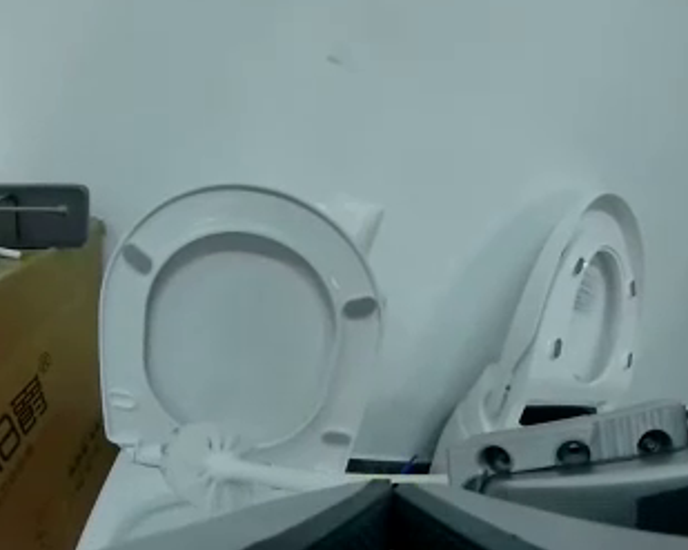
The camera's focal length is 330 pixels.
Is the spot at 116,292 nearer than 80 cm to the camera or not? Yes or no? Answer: yes
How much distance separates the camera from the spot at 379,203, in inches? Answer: 26.2 in or so.
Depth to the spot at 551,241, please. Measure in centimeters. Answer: Roughly 60.7 cm from the viewpoint.
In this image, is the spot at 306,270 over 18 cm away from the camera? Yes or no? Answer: yes
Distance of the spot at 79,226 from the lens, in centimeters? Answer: About 49.3 cm from the camera.
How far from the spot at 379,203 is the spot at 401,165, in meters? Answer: 0.086 m
